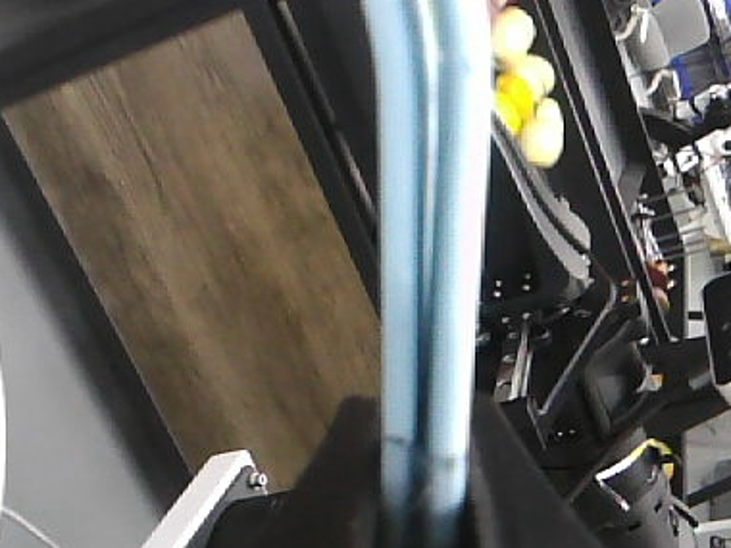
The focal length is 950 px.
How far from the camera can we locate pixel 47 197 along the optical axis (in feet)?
4.442

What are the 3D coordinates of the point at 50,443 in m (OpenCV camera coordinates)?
(-0.451, 0.242, 1.421)

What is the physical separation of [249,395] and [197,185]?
1.064ft

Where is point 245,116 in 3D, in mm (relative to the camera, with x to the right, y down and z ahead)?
(-152, -200, 1204)

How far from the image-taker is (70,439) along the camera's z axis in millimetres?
1448

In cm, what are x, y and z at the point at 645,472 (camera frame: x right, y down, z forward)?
(11.8, 8.3, 39.9)

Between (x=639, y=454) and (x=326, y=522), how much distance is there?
1.140ft

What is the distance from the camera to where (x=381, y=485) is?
9.7 centimetres

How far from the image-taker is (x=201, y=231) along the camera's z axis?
1294mm

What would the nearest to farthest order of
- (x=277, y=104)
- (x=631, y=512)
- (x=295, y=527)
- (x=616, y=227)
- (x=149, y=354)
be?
1. (x=295, y=527)
2. (x=631, y=512)
3. (x=277, y=104)
4. (x=149, y=354)
5. (x=616, y=227)

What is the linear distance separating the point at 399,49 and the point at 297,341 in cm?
125.0

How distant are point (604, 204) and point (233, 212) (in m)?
0.889

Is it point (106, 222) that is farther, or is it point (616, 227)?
point (616, 227)

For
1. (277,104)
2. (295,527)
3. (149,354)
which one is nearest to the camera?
(295,527)

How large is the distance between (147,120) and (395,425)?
1.211 m

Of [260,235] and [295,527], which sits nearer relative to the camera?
[295,527]

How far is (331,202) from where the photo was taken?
3.983ft

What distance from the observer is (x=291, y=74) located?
1.162 m

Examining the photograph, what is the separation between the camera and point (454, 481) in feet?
0.317

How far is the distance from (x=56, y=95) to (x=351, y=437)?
4.169 ft

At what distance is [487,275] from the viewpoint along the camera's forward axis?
23.40 inches

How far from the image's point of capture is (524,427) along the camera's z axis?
0.369 meters

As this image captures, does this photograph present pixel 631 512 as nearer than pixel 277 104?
Yes
